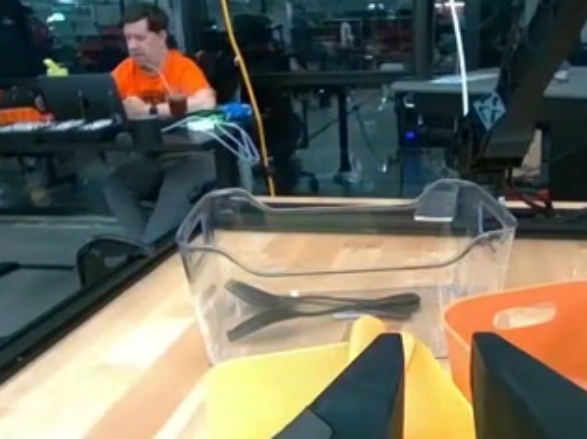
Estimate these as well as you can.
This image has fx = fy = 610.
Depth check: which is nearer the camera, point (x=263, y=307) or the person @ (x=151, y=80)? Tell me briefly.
Point (x=263, y=307) is in front.

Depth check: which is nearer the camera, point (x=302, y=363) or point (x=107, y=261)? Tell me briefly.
Point (x=302, y=363) is in front.

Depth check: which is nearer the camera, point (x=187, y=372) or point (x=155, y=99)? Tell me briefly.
Point (x=187, y=372) is in front.

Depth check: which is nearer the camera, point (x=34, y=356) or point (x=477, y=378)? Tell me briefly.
Point (x=477, y=378) is in front.

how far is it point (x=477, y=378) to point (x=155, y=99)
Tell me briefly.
I'd say 260.6 cm.

